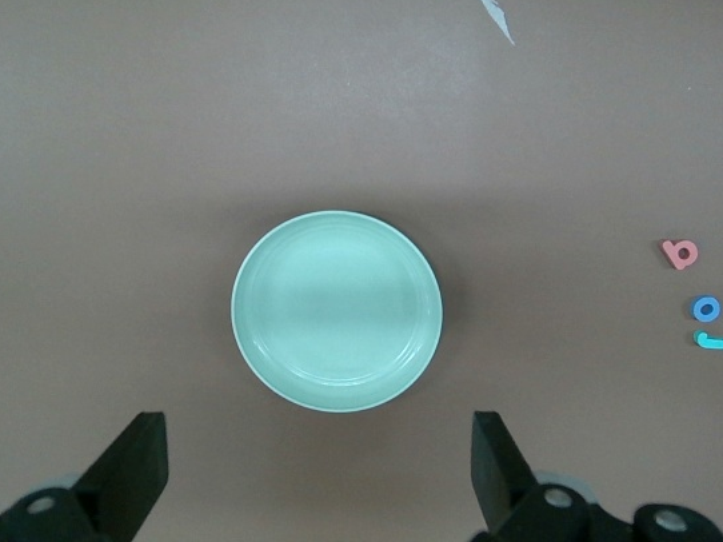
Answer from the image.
hey, in this photo is the paper scrap on the left or right side of the green plate @ (336, 302)?
1. left
2. right
=> 2
Would the gripper fingertips overshoot the green plate @ (336, 302) given a forward move of 24 cm?
1. No
2. Yes
=> 1
Would the fingertips stop short of the paper scrap with the gripper advancing 20 cm?
1. Yes
2. No
=> 1
